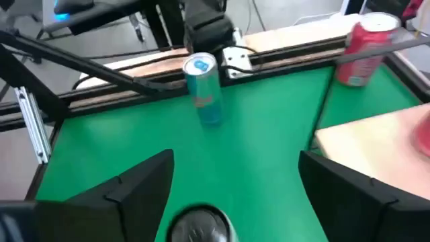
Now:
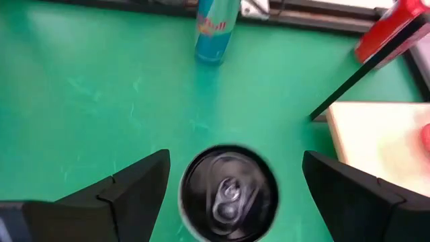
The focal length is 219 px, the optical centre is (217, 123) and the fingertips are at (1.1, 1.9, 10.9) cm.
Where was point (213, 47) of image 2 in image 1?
[210, 113]
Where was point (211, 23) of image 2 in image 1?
[201, 99]
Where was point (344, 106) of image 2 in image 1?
[328, 132]
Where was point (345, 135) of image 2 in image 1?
[334, 157]
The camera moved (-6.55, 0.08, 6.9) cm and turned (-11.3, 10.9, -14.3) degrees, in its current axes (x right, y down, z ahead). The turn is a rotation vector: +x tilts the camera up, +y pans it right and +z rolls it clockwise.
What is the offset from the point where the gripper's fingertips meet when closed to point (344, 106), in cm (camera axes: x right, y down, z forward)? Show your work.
Match in image 1: (328, 132)
Lens distortion: small
Corrected for the turn = (328, 132) rotated by (11.3, -10.9, 14.3) degrees = (280, 110)
Parallax in x = 280 - 344 = -64 px
Pixels from centre = 280 - 217 = 63 px
Depth = (focal length × move right - pixels from centre × move ahead) / parallax = (219 × (-6.55) - 63 × 6.9) / (-64) = (-1434.45 - 434.7) / (-64) = -1869.15 / (-64) = 29.2 cm
Right of the camera = (x - centre x) × depth / focal length = (344 - 217) × 29.2 / 219 = 16.9 cm
Down from the camera = (y - centre y) × depth / focal length = (106 - 123) × 29.2 / 219 = -2.3 cm
From the fingertips = (right, down, depth) - fingertips = (16.9, -2.3, 29.2) - (1.1, 1.9, 10.9) = (15.8, -4.2, 18.3) cm
Between the fingers? no
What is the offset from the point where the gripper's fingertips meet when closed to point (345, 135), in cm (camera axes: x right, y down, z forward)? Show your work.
Match in image 1: (334, 157)
Lens distortion: small
Corrected for the turn = (334, 157) rotated by (11.3, -10.9, 14.3) degrees = (278, 133)
Parallax in x = 278 - 345 = -67 px
Pixels from centre = 278 - 217 = 61 px
Depth = (focal length × move right - pixels from centre × move ahead) / parallax = (219 × (-6.55) - 61 × 6.9) / (-67) = (-1434.45 - 420.9) / (-67) = -1855.35 / (-67) = 27.7 cm
Right of the camera = (x - centre x) × depth / focal length = (345 - 217) × 27.7 / 219 = 16.2 cm
Down from the camera = (y - centre y) × depth / focal length = (135 - 123) × 27.7 / 219 = 1.5 cm
From the fingertips = (right, down, depth) - fingertips = (16.2, 1.5, 27.7) - (1.1, 1.9, 10.9) = (15.1, -0.4, 16.8) cm
Between the fingers? no
